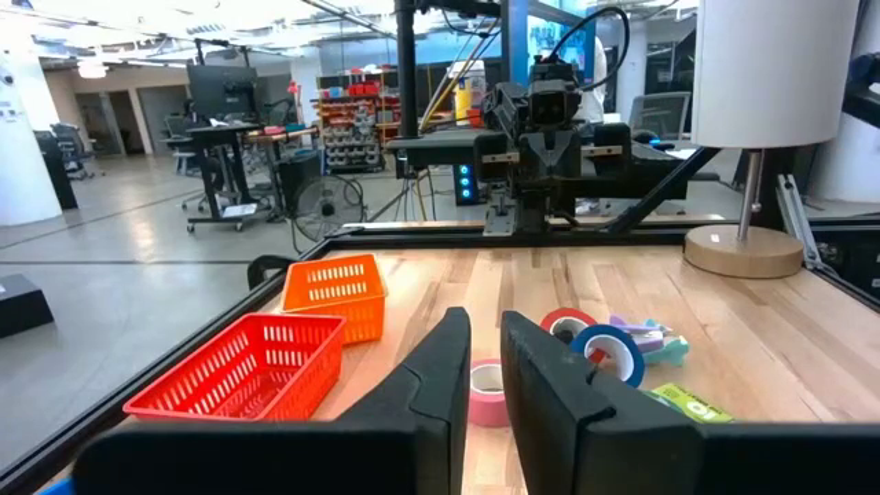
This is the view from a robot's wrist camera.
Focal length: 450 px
To get my fingers lined up with the pink roll located at 487,406, which way and how far do I move sideways? Reply in plain English.
Answer: Measured sideways from the fingers, the position of the pink roll located at 487,406 is 2.6 cm to the right.
Range to the pink roll located at 487,406? Reply in plain English.
Answer: Measured from the camera, the pink roll located at 487,406 is 38.3 cm away.
Tell me whether the pink roll located at 487,406 is above or below the gripper axis in the wrist view, and how far. Reply in plain English.
Answer: The TCP, moving up or down in the tool frame to center on the pink roll located at 487,406, needs to go 20.0 cm down.
